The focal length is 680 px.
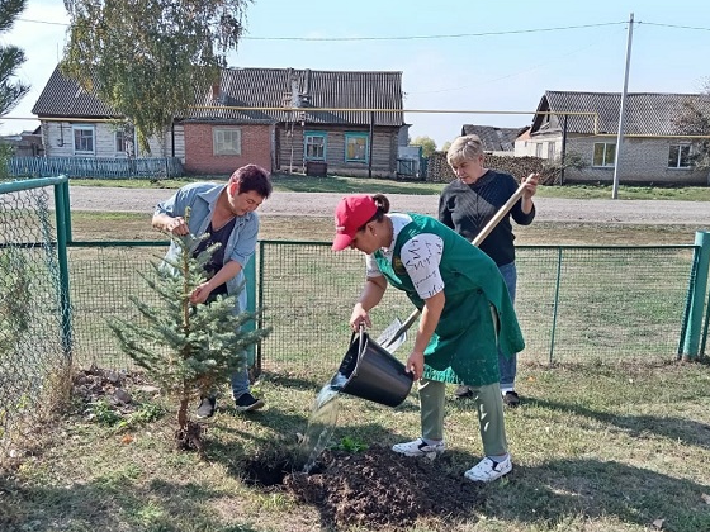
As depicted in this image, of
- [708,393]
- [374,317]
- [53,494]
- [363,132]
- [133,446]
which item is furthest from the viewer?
[363,132]

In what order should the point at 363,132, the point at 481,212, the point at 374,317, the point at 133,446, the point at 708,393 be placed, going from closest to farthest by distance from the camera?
the point at 133,446
the point at 481,212
the point at 708,393
the point at 374,317
the point at 363,132

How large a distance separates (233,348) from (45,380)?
1.45 m

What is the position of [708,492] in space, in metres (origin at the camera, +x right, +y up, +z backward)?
(1.83, -1.18, -3.58)

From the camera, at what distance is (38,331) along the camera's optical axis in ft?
13.2

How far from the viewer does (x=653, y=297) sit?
336 inches

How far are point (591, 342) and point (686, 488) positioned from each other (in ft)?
9.51

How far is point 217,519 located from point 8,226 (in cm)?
209

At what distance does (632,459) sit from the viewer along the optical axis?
156 inches

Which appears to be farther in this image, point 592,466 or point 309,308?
point 309,308

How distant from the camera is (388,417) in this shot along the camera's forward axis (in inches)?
174

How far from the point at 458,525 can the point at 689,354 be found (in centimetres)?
369

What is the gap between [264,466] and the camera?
11.9ft

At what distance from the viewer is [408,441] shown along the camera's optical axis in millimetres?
4002

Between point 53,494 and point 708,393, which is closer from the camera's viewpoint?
point 53,494

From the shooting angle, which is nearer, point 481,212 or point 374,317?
point 481,212

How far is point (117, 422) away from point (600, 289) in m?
6.60

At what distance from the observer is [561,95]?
1469 inches

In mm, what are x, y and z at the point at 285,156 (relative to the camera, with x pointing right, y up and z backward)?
(-3396, 5359, -33330)

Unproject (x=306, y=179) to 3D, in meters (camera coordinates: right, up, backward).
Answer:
(-2.11, 3.73, -29.29)

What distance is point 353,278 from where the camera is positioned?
26.5ft

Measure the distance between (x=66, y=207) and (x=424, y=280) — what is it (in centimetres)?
270

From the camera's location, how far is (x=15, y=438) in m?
3.50
